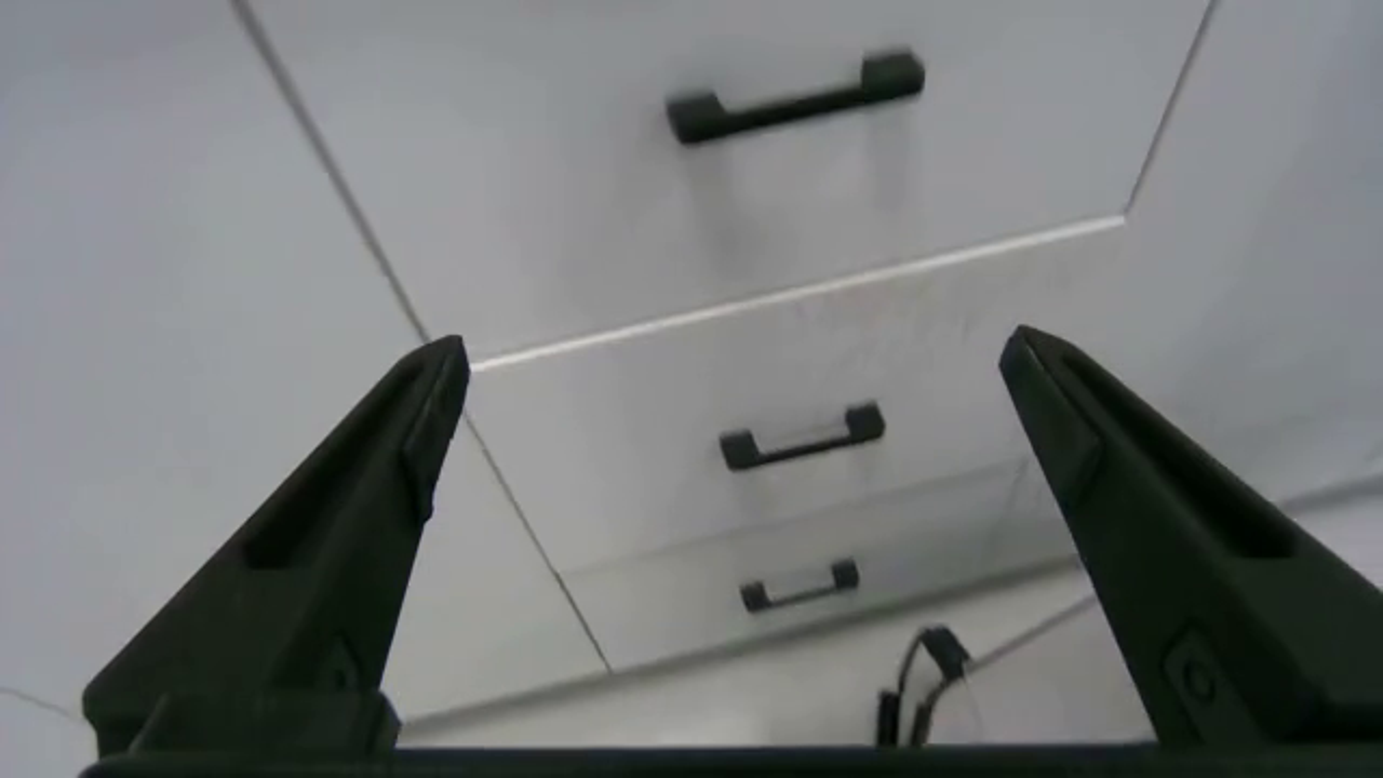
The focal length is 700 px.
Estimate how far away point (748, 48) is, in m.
0.279
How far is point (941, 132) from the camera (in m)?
0.324
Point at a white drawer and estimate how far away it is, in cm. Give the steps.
Location: (569, 227)
Endpoints: (346, 178), (1135, 178)
Size in pixels = 1135 − 346 = 789 px
Real size ≈ 38.4 cm
Depth = focal length × real size / size in pixels = 700 × 38.4 / 789 = 34.1 cm
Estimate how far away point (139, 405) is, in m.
0.334
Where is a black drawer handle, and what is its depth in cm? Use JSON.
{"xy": [703, 122], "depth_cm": 28.0}
